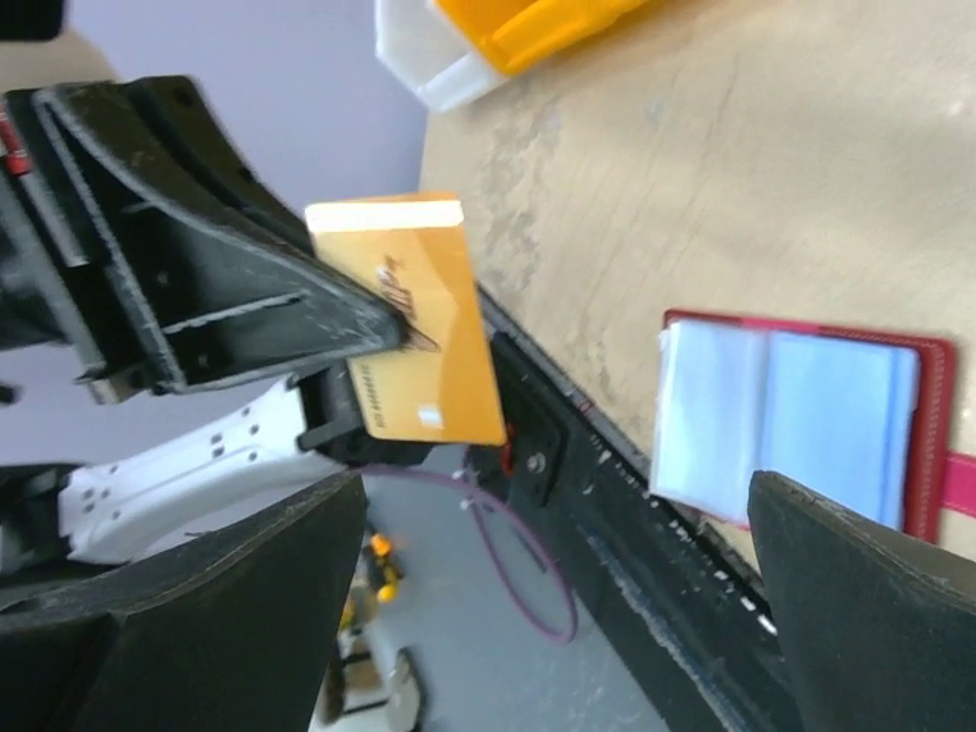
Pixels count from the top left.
Does hugging the left side of the frame give more or less clearance from the red cover at x=932, y=418 than hugging the right side?
=> more
With the least rotation, the arm should get the red cover at x=932, y=418 off the edge of the image. Should the camera yaw right or left?
=> left
During a left-to-right gripper sweep in the camera's view, is the golden card at x=389, y=240 reached before or after the gripper's present spot?
=> before
Counting everything to the gripper's right as seen by the camera, is the golden card at x=389, y=240 one of the things counted?
=> no
